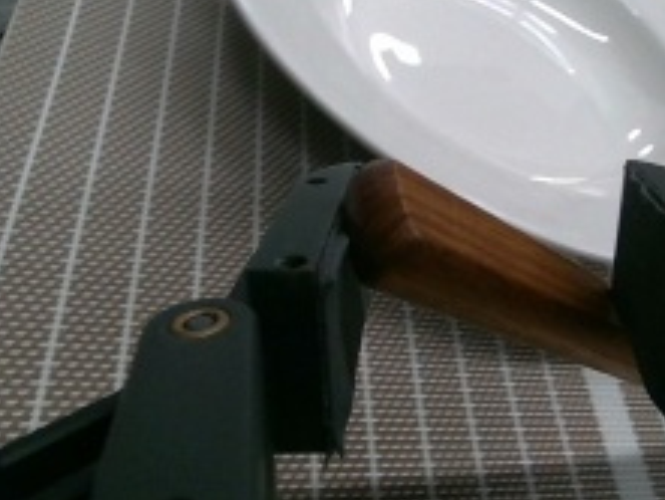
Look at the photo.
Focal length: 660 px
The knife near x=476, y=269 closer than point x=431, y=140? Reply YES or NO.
YES
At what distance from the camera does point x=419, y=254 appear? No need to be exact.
9 centimeters
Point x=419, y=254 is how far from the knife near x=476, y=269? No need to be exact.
1 centimeter
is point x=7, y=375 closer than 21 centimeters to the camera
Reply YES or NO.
YES
